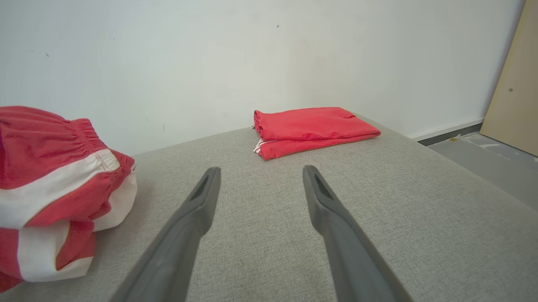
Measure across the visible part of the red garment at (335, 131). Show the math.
Actual size ≈ 20.0 cm
Edges: (260, 135), (378, 130)
Size in pixels = √((378 − 260)² + (135 − 130)²) = 118 px
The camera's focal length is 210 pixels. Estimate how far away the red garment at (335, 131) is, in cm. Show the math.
Distance from the camera = focal length × actual size / size in pixels = 210 × 20.0 / 118 = 35.6 cm
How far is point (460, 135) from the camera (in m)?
0.844
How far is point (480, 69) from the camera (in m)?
0.714
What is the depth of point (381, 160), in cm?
29.6
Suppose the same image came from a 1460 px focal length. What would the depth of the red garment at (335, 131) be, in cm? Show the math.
Distance from the camera = focal length × actual size / size in pixels = 1460 × 20.0 / 118 = 247.5 cm
